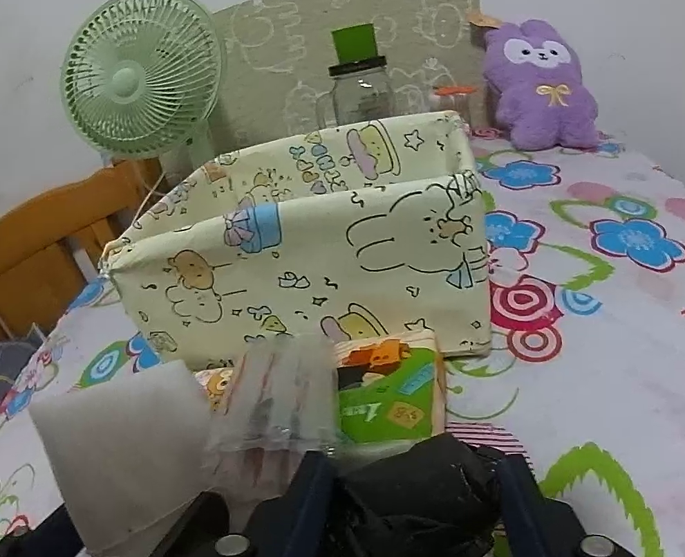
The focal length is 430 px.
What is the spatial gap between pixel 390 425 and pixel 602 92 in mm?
670

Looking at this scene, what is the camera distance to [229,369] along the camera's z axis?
0.705 ft

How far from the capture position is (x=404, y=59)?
584mm

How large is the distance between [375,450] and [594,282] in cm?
18.5

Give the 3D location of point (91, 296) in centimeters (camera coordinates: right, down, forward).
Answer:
(-30.4, 0.7, 45.1)

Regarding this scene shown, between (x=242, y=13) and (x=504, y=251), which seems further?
(x=242, y=13)

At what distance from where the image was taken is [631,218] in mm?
294

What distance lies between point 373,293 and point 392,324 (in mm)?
21

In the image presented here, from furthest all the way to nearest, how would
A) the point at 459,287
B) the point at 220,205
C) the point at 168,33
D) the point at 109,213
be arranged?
the point at 109,213 > the point at 168,33 > the point at 220,205 > the point at 459,287

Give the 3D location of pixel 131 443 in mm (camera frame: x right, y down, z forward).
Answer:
(-78, 54, 131)

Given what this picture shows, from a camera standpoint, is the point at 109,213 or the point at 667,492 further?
the point at 109,213

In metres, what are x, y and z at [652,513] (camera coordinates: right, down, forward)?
(0.115, 0.085, 0.110)

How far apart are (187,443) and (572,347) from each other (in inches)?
7.36

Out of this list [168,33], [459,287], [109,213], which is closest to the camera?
[459,287]

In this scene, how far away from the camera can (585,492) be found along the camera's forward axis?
0.423ft

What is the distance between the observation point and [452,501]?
0.101m

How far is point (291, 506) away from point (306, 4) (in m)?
0.664

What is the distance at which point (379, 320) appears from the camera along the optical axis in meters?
0.203

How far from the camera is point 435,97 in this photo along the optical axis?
20.93 inches

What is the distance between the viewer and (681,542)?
9.5cm

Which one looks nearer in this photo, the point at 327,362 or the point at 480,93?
the point at 327,362

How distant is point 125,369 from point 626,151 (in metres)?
0.589

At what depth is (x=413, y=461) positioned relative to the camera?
0.375 feet
